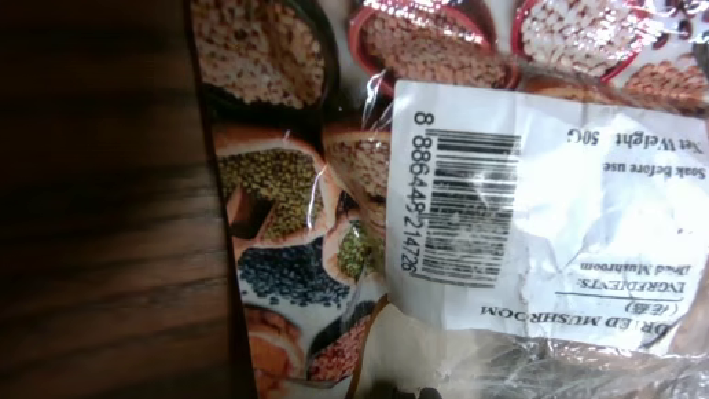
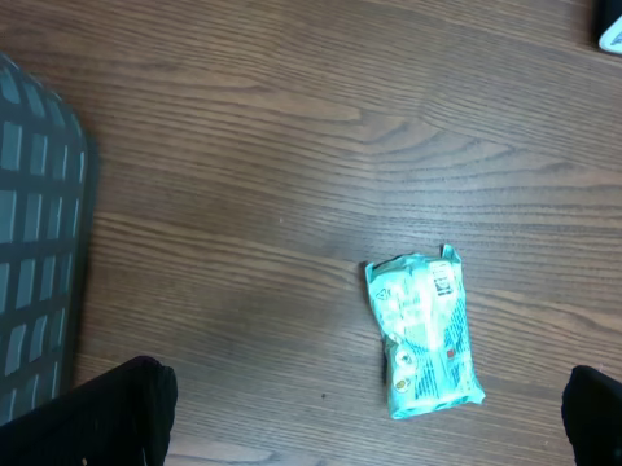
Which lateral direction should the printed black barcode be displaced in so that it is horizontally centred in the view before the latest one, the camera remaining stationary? left
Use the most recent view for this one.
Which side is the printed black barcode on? right
